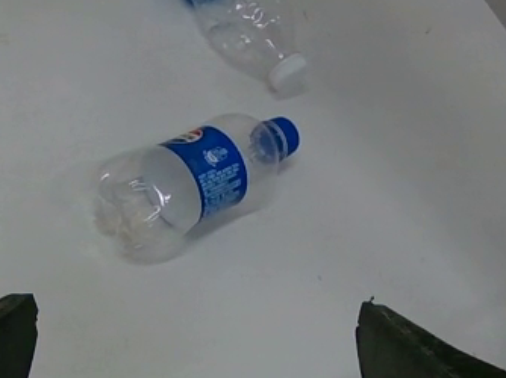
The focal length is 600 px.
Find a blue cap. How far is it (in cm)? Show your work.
Location: (285, 132)
Opposite edges: (278, 116), (292, 153)
Apparent size = √((292 − 278)² + (153 − 116)²) = 40 px
True size ≈ 2.8 cm
Distance from the camera = focal length × true size ÷ apparent size = 600 × 2.8 ÷ 40 = 42.0 cm
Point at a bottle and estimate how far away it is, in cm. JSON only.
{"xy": [244, 18], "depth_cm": 47.9}
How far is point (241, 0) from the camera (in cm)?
47.3
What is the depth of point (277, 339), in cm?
39.4
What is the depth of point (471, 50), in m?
0.624
